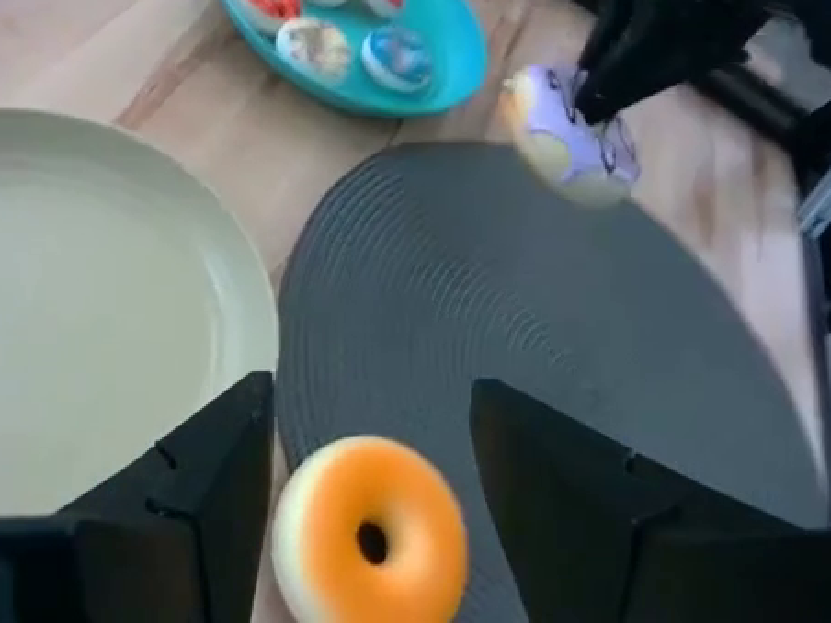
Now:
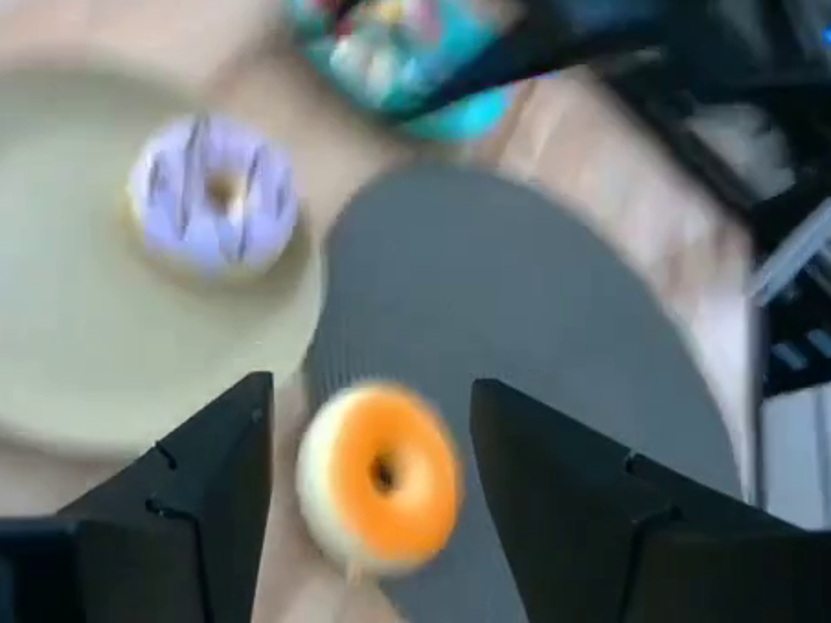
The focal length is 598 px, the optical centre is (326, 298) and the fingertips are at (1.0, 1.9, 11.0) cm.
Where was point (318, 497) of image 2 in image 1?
[296, 578]
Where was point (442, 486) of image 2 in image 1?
[448, 547]
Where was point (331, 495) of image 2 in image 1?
[310, 570]
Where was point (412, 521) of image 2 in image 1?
[413, 591]
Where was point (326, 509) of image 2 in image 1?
[304, 588]
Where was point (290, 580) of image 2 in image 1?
out of view
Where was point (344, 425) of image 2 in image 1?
[322, 487]
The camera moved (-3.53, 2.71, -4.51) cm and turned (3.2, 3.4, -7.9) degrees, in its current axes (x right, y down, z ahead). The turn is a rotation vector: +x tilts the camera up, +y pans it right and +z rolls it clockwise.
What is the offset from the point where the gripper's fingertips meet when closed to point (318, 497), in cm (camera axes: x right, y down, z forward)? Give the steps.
Match in image 1: (296, 578)
Lens distortion: small
With the camera's turn undone = (296, 578) rotated by (-3.2, -3.4, 7.9) degrees = (217, 612)
Disparity in y = 612 - 497 = 115 px
Pixels from centre = 612 - 298 = 314 px
Depth = (focal length · move down - pixels from centre · move ahead) / disparity = (598 · 2.71 - 314 · (-4.51)) / 115 = (1620.58 - (-1416.14)) / 115 = 3036.72 / 115 = 26.4 cm
Right of the camera = (x - centre x) · depth / focal length = (318 - 326) · 26.4 / 598 = -0.4 cm
Down from the camera = (y - centre y) · depth / focal length = (497 - 298) · 26.4 / 598 = 8.8 cm
Offset = (right, down, depth) - fingertips = (-0.4, 8.8, 26.4) - (1.0, 1.9, 11.0) = (-1.4, 6.9, 15.4) cm
Would the fingertips close on that exact spot? no
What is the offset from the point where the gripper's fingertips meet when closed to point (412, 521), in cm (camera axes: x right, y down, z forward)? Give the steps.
Match in image 1: (413, 591)
Lens distortion: small
With the camera's turn undone = (413, 591) rotated by (-3.2, -3.4, 7.9) degrees = (335, 639)
Disparity in y = 639 - 521 = 118 px
Pixels from centre = 639 - 298 = 341 px
Depth = (focal length · move down - pixels from centre · move ahead) / disparity = (598 · 2.71 - 341 · (-4.51)) / 118 = (1620.58 - (-1537.91)) / 118 = 3158.49 / 118 = 26.8 cm
Right of the camera = (x - centre x) · depth / focal length = (412 - 326) · 26.8 / 598 = 3.9 cm
Down from the camera = (y - centre y) · depth / focal length = (521 - 298) · 26.8 / 598 = 10.0 cm
Offset = (right, down, depth) - fingertips = (3.9, 10.0, 26.8) - (1.0, 1.9, 11.0) = (2.9, 8.1, 15.8) cm
Would the fingertips close on that exact spot? no
